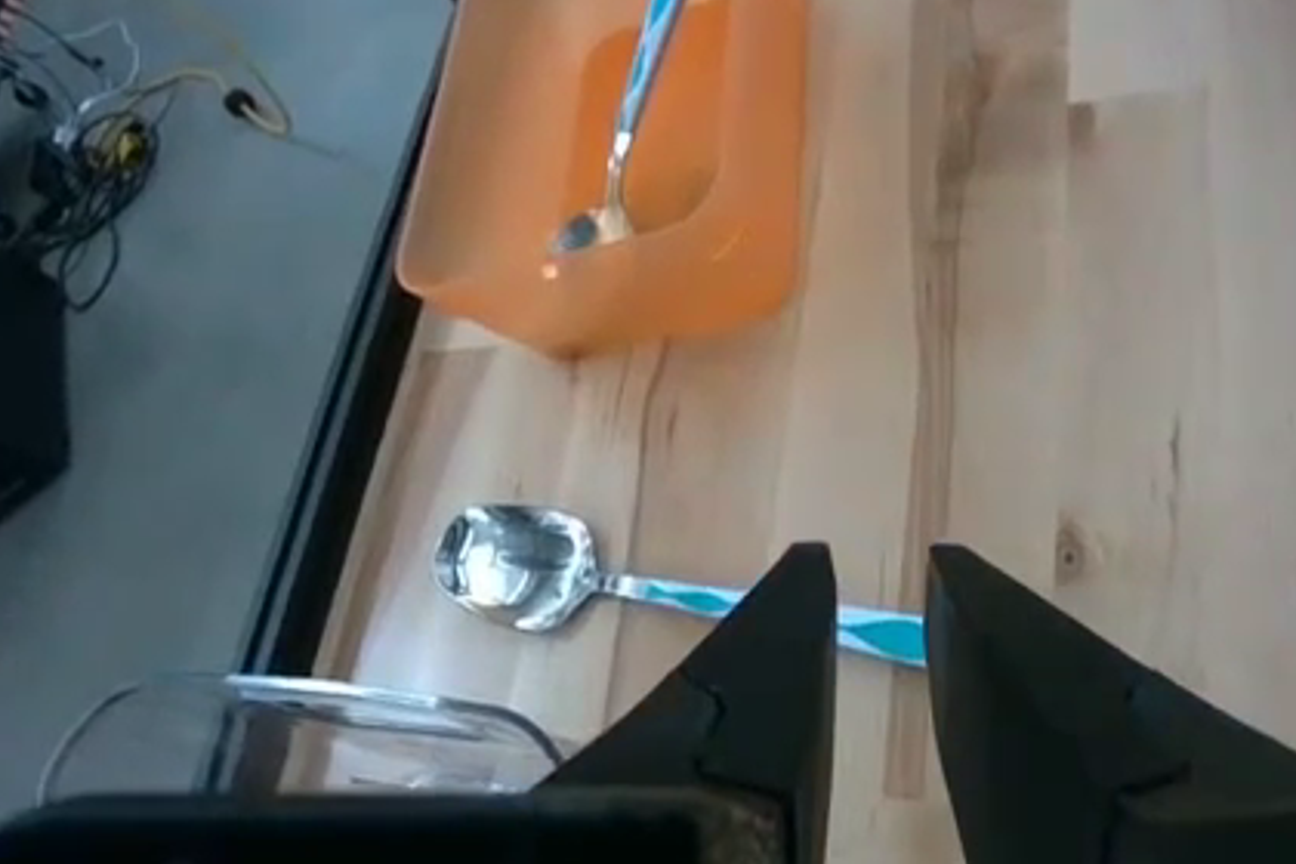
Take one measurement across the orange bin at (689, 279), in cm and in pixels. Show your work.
True size ≈ 13.9 cm
Opposite edges: (440, 94), (804, 104)
Size in the image = √((804 − 440)² + (104 − 94)²) = 364 px
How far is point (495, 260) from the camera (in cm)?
37.5
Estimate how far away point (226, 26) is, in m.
2.542
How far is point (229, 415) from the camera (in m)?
1.878
